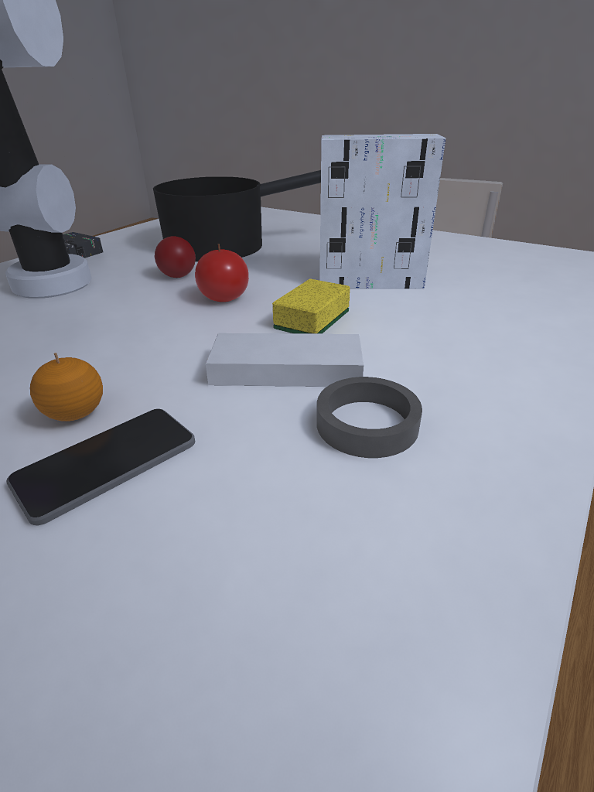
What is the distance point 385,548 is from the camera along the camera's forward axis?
1.081 feet

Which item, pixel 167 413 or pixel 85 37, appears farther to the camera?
pixel 85 37

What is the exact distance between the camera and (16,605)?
0.30m

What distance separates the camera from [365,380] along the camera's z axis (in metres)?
0.47

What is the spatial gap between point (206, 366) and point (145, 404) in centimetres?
7.4

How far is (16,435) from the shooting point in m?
0.44

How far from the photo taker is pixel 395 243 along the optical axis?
2.299 feet

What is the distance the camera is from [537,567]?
31.5 centimetres

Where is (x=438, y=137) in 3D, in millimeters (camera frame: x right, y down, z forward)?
(190, -347, 627)

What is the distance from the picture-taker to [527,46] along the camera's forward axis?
9.163 ft

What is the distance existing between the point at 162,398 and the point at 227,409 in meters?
0.07

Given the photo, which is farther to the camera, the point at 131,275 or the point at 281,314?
the point at 131,275

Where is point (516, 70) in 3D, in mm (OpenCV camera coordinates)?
(1347, -1998, 2872)

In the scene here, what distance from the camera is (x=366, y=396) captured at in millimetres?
477

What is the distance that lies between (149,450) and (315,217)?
890 mm

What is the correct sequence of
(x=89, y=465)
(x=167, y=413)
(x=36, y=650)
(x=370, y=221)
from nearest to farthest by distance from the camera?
(x=36, y=650), (x=89, y=465), (x=167, y=413), (x=370, y=221)

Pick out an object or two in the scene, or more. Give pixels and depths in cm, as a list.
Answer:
- pot [220,212]: 82.2 cm
- ball [175,257]: 75.4 cm

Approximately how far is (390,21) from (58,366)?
3.67 meters
